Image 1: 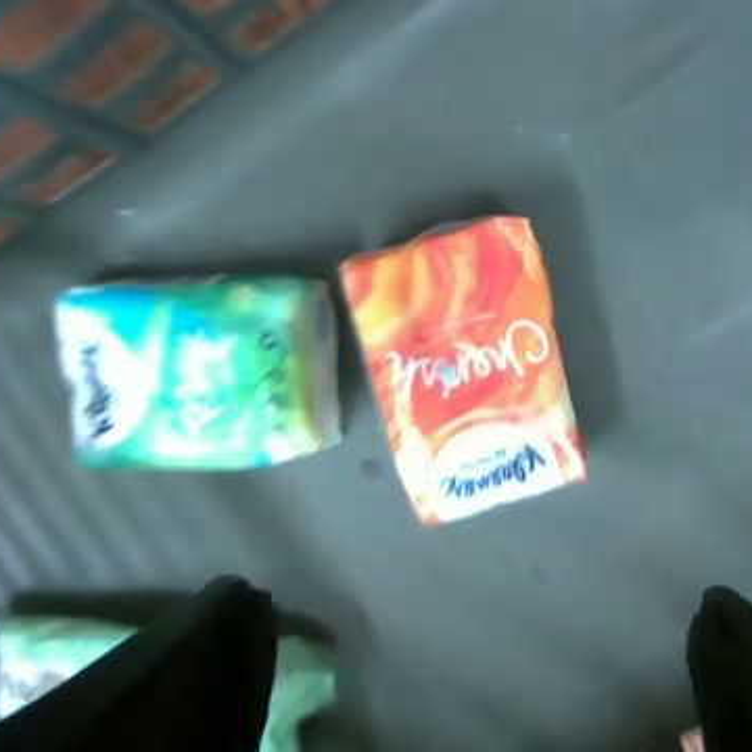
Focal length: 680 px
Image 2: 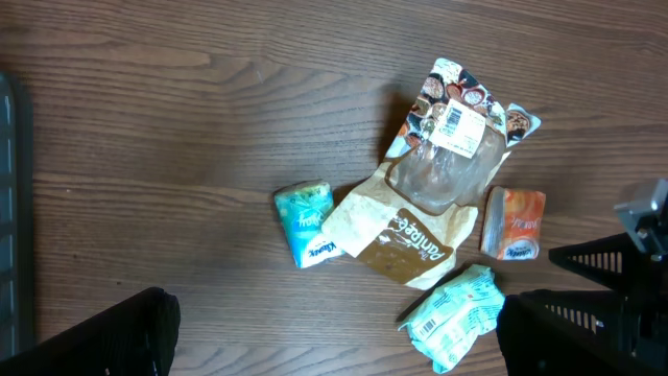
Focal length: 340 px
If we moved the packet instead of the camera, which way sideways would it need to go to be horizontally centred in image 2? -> left
